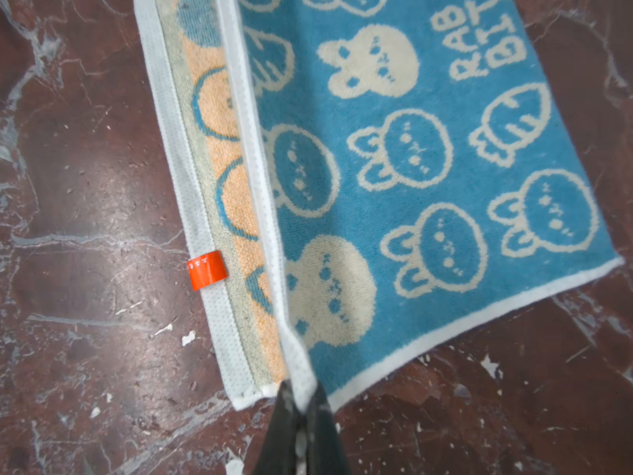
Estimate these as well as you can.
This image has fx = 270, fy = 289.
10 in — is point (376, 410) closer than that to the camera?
Yes.
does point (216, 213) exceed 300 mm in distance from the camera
No.
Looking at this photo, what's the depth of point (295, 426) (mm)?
Around 73 mm.
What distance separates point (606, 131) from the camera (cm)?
20.8 cm from the camera.
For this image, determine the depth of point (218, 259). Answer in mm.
It's roughly 146 mm from the lens.
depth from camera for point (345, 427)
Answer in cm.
Maybe 14.8 cm.
